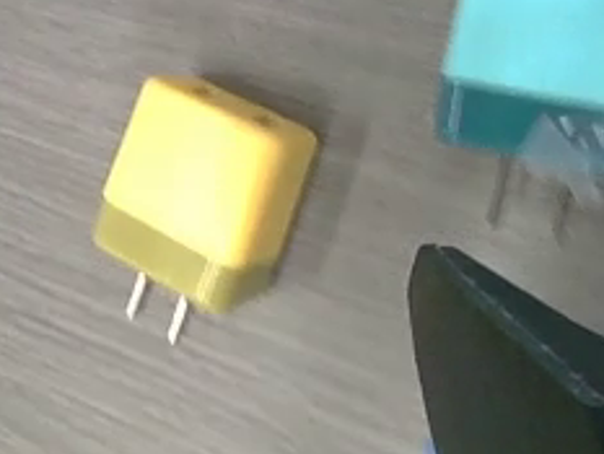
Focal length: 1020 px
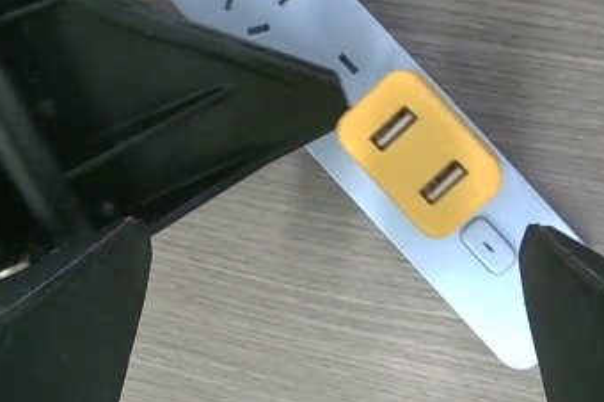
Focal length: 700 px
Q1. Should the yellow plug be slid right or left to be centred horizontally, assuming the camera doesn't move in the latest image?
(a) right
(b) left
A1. b

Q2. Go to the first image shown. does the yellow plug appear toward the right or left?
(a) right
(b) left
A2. b

